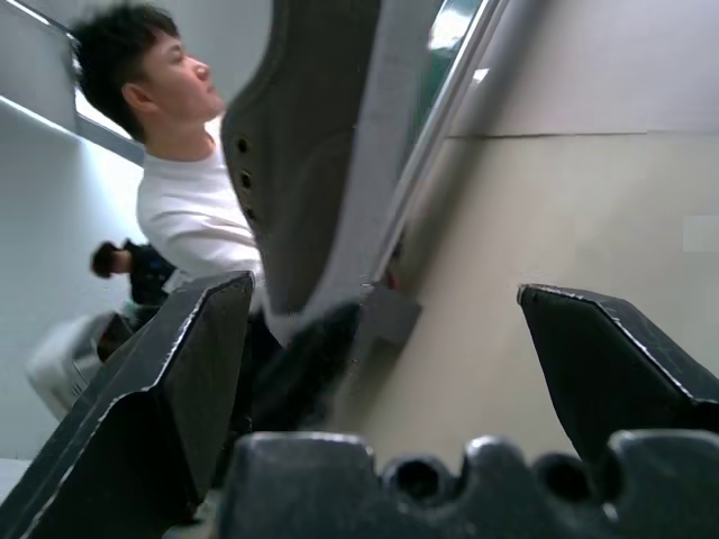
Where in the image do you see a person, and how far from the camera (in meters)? <185, 191>, 0.912 metres
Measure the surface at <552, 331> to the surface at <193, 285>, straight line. 0.070 metres
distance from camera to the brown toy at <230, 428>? This photo doesn't show any brown toy.
